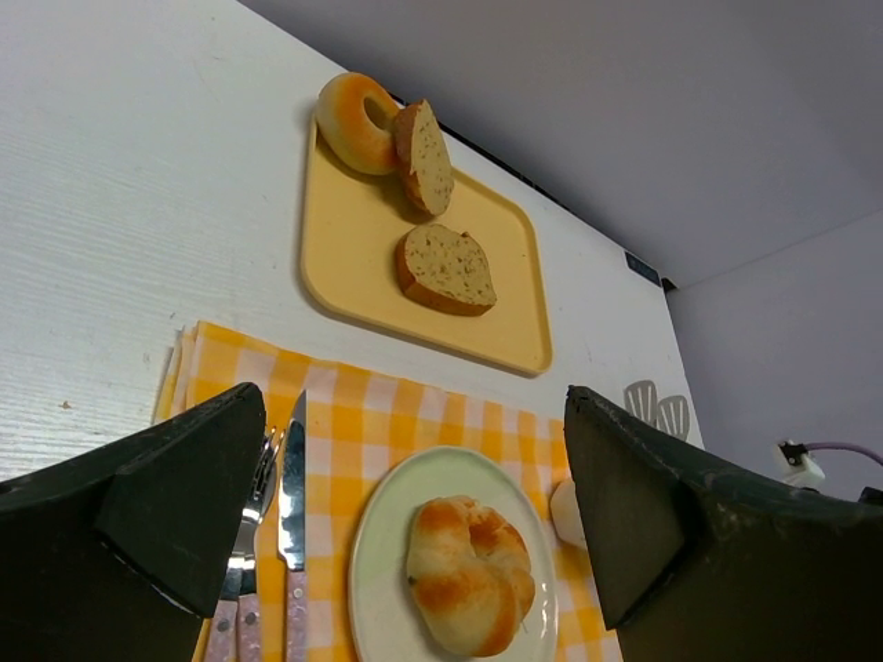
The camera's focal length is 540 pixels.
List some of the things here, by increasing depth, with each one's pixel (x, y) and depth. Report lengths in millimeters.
1. knife: [291, 498], 351 mm
2. white plate: [387, 625], 358 mm
3. bagel: [472, 585], 358 mm
4. yellow checkered cloth: [362, 424], 408 mm
5. bagel: [355, 116], 463 mm
6. yellow tray: [353, 222], 479 mm
7. bread slice: [438, 268], 498 mm
8. bread slice: [425, 168], 500 mm

